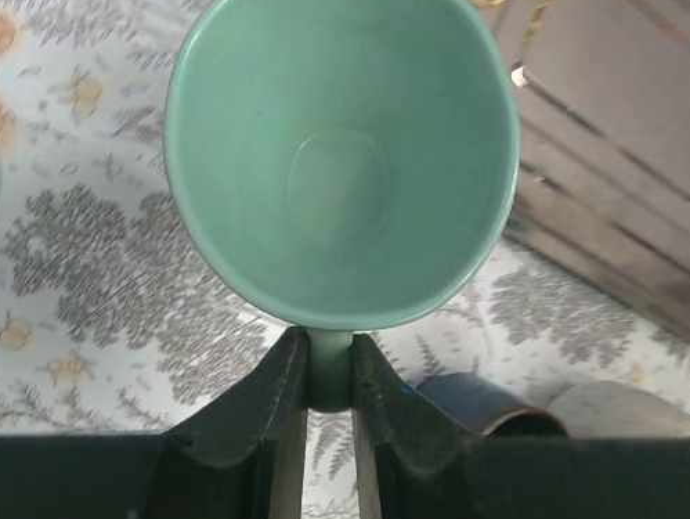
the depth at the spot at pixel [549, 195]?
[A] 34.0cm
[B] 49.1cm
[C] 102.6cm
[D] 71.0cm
[A]
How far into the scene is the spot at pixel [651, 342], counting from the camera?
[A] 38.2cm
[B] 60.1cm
[A]
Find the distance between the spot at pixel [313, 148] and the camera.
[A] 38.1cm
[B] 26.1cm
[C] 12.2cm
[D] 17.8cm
[D]
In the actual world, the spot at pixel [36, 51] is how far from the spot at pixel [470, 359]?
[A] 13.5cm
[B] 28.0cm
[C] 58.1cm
[B]
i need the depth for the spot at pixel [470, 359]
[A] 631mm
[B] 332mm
[B]
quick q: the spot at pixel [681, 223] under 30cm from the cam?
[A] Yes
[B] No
[B]
